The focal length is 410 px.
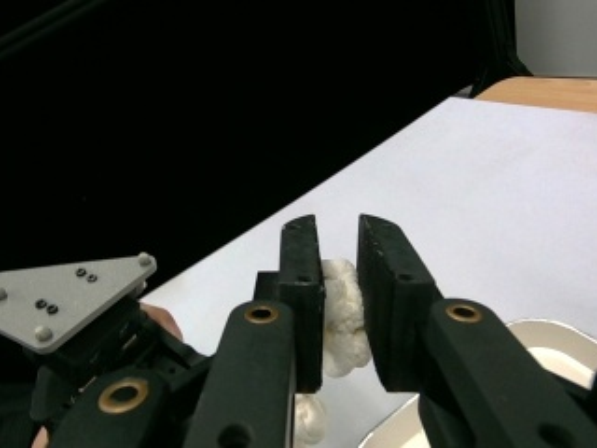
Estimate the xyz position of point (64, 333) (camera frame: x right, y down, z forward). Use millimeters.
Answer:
(-105, 49, 181)

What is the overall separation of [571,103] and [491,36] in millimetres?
1025

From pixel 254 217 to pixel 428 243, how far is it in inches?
39.65

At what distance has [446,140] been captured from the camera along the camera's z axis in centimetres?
47.9

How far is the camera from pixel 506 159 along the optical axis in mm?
399

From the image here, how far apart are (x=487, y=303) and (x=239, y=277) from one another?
259 millimetres

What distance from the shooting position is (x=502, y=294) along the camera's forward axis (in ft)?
0.918

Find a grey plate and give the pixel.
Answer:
(47, 297)

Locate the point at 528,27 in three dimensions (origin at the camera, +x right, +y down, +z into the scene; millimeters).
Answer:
(806, -688, 1402)

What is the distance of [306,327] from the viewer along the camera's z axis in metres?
0.079

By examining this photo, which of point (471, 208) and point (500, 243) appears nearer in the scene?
point (500, 243)

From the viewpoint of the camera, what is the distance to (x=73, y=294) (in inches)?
7.66

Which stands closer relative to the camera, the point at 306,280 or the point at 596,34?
the point at 306,280

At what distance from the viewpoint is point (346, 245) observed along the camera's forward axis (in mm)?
408

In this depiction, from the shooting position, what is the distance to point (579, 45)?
4.291ft

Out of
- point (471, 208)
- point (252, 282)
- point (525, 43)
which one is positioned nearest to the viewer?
point (471, 208)

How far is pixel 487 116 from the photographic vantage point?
0.481 meters

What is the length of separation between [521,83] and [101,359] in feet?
1.943
